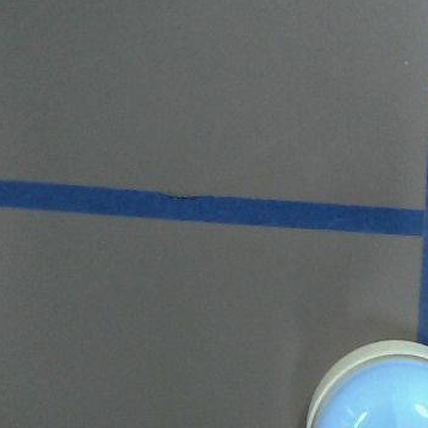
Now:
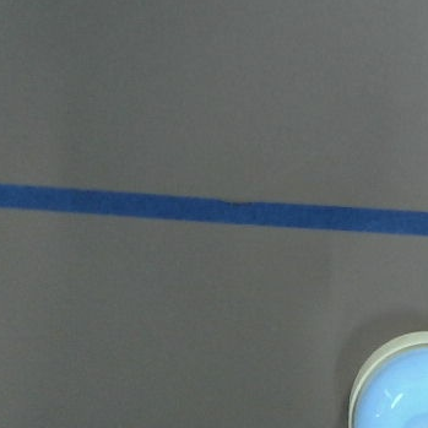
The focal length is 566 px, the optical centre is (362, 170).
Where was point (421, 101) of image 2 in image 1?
[391, 84]
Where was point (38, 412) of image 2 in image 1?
out of view
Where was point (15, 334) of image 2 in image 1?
out of view
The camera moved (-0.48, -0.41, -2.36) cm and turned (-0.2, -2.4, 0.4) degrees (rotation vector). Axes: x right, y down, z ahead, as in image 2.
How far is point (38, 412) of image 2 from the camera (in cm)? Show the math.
In image 1: out of view, so can't triangulate
Depth by eye ≈ 22.9 cm
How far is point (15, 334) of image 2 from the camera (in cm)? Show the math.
In image 1: out of view, so can't triangulate
Depth by eye ≈ 23.0 cm
